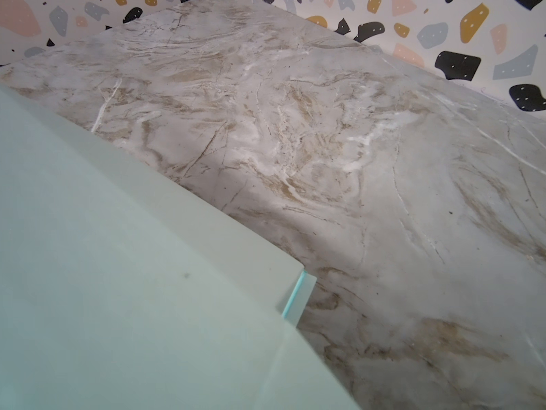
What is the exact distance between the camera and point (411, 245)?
0.691 ft

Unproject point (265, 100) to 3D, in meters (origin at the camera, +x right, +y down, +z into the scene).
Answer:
(-0.011, -0.129, 0.304)

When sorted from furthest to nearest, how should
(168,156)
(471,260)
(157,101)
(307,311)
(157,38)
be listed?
(157,38) > (157,101) > (168,156) > (471,260) > (307,311)

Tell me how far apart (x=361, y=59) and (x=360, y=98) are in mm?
97

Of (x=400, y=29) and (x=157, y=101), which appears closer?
(x=157, y=101)

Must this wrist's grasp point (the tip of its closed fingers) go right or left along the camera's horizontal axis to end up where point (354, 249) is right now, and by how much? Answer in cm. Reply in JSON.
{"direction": "right", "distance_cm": 7.6}

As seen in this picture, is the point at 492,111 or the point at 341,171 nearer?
the point at 341,171

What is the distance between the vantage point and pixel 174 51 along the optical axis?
1.171ft

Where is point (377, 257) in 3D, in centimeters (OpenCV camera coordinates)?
(8.8, 4.1, 20.3)

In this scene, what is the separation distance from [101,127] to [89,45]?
0.209 meters

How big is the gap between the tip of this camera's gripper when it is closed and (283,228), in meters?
0.121

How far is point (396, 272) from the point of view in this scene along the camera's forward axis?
0.646 ft

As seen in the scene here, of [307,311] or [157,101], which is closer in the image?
[307,311]

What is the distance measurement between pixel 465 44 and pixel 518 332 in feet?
1.197

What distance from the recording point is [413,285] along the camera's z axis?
0.193 metres

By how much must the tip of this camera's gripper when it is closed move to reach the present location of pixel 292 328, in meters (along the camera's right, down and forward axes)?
(0.020, 0.032, 0.069)

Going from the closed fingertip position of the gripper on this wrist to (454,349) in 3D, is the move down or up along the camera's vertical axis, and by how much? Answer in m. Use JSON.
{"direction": "down", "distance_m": 0.045}

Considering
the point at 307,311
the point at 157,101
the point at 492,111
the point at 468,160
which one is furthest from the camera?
the point at 492,111

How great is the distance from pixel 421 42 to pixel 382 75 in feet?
0.343

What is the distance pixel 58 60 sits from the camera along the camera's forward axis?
1.079ft

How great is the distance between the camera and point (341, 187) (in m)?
0.238

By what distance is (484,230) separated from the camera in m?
0.224

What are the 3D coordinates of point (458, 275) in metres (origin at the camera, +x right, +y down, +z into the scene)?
(0.151, 0.054, 0.200)

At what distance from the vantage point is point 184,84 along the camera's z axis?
313mm

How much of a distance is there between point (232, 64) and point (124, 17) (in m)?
0.307

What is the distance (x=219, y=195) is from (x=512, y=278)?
258 millimetres

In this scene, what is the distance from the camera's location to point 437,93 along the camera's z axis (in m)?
0.333
